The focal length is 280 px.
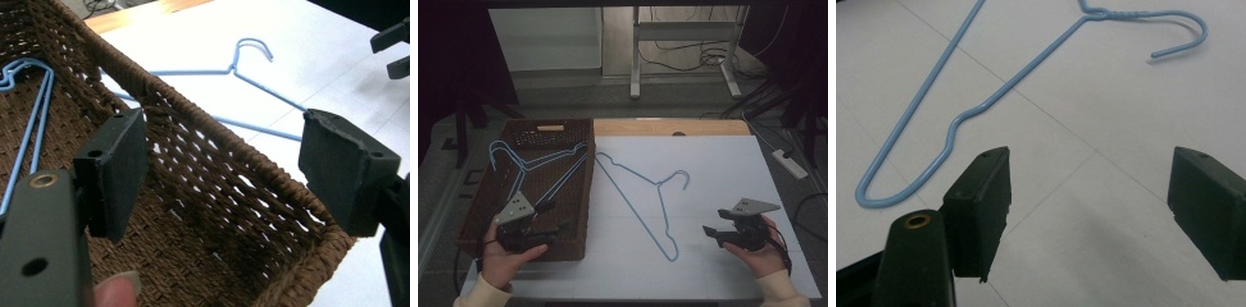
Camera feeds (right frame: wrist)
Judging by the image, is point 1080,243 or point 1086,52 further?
point 1086,52

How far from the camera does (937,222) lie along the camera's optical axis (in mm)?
67

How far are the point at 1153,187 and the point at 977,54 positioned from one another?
0.166 m

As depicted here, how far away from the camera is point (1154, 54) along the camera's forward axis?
202mm

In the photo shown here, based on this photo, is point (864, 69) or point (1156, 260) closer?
point (1156, 260)

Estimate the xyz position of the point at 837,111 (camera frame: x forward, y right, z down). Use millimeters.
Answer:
(204, -140, -29)

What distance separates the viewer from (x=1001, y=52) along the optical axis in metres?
0.224

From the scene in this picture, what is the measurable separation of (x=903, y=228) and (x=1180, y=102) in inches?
7.03

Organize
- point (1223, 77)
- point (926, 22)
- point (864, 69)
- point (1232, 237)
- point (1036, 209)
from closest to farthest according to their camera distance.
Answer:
1. point (1232, 237)
2. point (1036, 209)
3. point (1223, 77)
4. point (864, 69)
5. point (926, 22)

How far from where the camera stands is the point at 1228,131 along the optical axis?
16.6 cm

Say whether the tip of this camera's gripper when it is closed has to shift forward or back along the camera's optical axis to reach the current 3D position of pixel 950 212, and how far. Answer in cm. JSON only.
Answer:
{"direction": "back", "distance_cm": 4.0}

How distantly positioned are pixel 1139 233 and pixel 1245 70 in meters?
0.152

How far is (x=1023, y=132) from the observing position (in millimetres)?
180

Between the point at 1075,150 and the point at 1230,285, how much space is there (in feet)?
0.342

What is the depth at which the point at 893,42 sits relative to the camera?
24.2 centimetres

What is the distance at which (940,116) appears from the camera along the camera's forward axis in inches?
7.63

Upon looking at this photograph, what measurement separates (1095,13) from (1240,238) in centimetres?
22.7

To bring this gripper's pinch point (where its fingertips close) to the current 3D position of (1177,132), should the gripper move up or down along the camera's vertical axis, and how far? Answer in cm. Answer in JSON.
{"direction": "up", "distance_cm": 2.2}

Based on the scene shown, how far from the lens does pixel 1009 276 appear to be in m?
0.135

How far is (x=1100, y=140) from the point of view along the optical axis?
6.76 inches

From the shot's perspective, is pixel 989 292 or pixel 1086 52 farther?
pixel 1086 52

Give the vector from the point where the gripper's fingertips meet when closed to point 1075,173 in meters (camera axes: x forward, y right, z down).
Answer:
(0.050, 0.002, 0.003)

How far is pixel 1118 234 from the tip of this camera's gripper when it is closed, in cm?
4.9

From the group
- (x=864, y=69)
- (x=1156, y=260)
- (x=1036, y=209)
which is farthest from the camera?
(x=864, y=69)

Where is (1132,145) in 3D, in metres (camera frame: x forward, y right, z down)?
(0.168, 0.057, -0.005)

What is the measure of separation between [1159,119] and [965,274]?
151mm

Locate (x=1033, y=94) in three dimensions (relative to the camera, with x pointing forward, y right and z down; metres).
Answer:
(0.197, -0.004, -0.042)
